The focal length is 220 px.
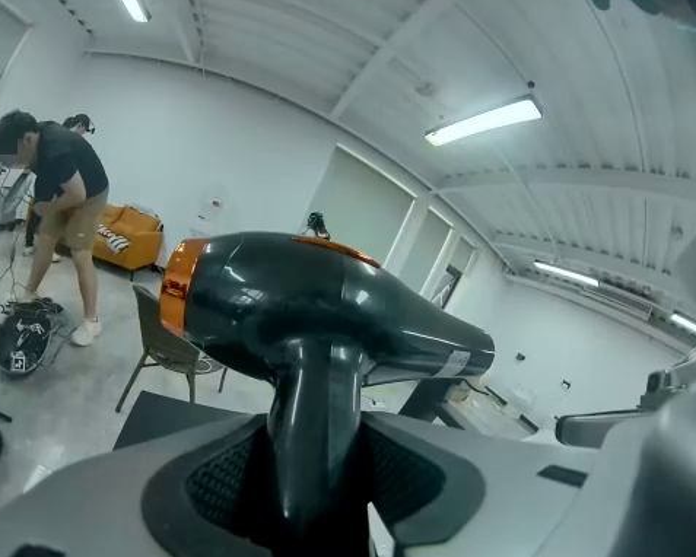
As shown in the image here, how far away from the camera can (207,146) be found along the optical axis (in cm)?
220.1

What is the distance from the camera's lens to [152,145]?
1871mm

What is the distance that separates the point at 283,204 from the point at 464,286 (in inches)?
148.52

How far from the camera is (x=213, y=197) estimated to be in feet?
7.106

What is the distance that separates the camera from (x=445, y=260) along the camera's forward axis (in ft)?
13.627

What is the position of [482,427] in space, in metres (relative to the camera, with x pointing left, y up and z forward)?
(-1.920, -1.934, 2.453)

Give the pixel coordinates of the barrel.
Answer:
[333,305]

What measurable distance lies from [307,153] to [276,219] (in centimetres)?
97.9

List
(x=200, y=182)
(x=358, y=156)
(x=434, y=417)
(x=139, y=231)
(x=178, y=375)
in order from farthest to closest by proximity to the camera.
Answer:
(x=358, y=156) → (x=200, y=182) → (x=139, y=231) → (x=178, y=375) → (x=434, y=417)

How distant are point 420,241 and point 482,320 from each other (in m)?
2.666

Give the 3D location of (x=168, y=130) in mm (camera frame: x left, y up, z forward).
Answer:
(2052, 1918, 1926)

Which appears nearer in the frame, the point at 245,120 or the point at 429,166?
the point at 245,120

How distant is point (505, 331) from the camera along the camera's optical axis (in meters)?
4.622

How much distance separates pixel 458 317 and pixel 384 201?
113.62 inches

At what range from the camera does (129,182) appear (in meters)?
1.830

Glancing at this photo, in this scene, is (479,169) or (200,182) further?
(479,169)

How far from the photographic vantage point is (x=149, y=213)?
2003mm

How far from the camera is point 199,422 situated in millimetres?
198
